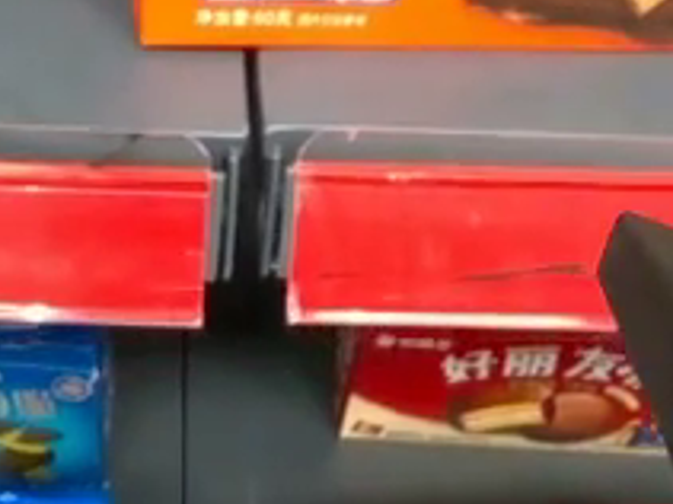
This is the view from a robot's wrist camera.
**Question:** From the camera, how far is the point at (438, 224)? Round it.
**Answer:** 0.26 m

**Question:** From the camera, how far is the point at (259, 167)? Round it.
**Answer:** 0.26 m

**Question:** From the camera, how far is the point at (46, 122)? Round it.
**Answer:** 0.24 m

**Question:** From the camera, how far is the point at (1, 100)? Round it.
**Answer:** 0.25 m

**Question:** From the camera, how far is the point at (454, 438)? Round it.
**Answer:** 0.66 m

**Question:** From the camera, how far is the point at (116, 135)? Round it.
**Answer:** 0.24 m

